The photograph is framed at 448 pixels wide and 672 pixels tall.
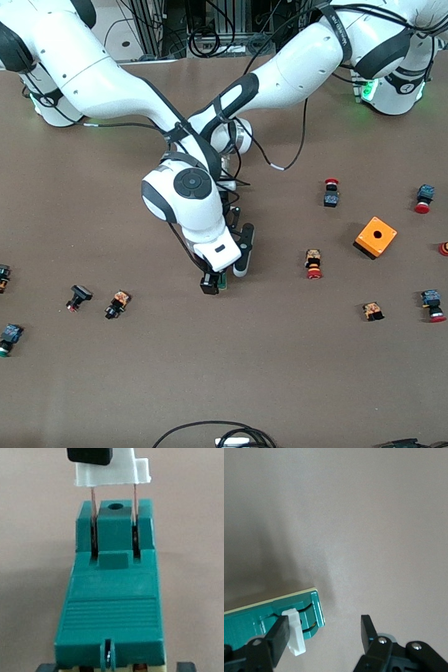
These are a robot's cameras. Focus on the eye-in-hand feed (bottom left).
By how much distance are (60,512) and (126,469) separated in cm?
14.6

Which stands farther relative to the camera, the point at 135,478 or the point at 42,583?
the point at 42,583

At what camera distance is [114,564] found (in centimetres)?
19.7

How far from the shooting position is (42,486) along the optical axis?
39.4 centimetres

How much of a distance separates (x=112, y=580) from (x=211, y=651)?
0.188 feet

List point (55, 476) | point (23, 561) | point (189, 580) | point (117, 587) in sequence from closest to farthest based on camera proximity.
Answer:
point (117, 587)
point (189, 580)
point (23, 561)
point (55, 476)

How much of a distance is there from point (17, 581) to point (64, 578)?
29mm

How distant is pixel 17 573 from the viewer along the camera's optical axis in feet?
0.840

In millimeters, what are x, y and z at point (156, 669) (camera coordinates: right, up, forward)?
(18, -44, 156)

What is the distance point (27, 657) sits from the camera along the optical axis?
18.9 centimetres

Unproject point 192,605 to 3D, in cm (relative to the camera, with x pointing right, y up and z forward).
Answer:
(4.4, -2.5, 21.1)

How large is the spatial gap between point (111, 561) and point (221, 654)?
0.070 m

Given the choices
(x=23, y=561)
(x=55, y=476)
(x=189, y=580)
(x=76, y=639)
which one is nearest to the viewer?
(x=76, y=639)

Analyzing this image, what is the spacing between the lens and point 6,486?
0.400 metres

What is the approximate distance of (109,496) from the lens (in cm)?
35.9

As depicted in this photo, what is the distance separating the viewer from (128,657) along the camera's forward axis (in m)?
0.153

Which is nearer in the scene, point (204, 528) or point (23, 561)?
point (23, 561)

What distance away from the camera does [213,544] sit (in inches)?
10.60

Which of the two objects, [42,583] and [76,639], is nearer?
[76,639]

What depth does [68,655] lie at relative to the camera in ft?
0.505

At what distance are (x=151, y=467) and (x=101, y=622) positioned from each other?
0.295 m

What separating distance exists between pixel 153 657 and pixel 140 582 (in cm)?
4.1

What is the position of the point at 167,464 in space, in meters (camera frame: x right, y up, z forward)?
(0.062, 0.107, 0.432)
